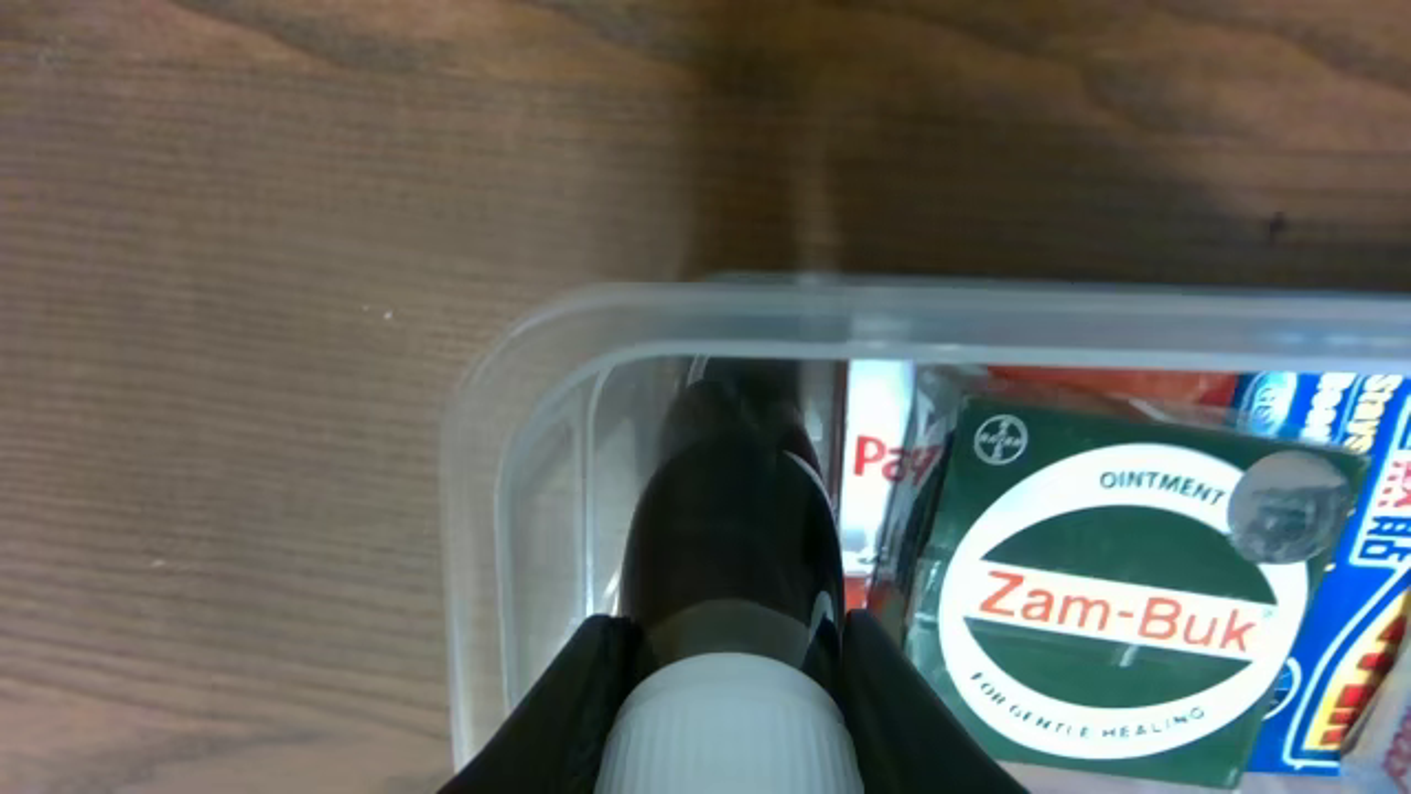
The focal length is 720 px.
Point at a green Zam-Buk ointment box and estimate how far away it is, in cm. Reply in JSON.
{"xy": [1134, 532], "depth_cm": 12.9}
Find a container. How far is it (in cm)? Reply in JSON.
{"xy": [565, 393], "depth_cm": 17.2}
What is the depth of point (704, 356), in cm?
16.7
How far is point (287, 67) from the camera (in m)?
0.16
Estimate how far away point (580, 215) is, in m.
0.16
